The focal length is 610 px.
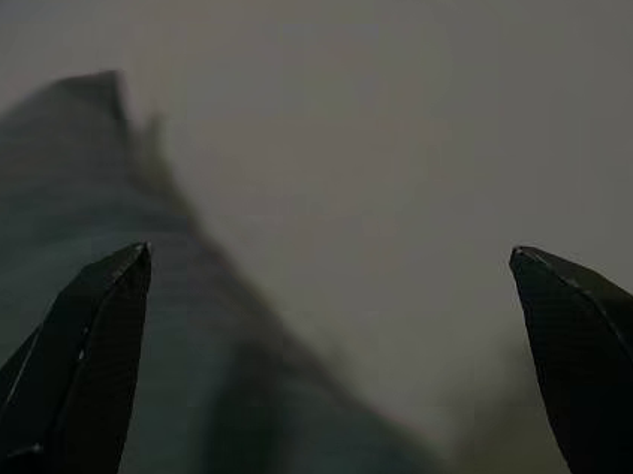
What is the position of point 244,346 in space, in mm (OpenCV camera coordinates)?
(-21, 31, 175)

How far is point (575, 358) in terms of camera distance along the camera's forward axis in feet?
0.312

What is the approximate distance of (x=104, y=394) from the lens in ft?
0.275

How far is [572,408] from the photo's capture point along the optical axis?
9.5 centimetres

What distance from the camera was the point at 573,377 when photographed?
95 millimetres

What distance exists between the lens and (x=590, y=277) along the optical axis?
0.095 meters

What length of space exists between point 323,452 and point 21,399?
0.090 meters

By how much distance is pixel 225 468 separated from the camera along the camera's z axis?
14.5cm

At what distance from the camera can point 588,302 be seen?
0.091 meters

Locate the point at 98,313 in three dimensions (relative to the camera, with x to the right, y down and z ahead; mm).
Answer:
(-31, 11, 85)

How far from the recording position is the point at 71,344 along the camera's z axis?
0.079 metres

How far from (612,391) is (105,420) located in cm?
6.9

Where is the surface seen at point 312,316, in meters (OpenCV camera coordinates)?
(-0.002, 0.025, 0.198)

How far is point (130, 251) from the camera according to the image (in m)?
0.106
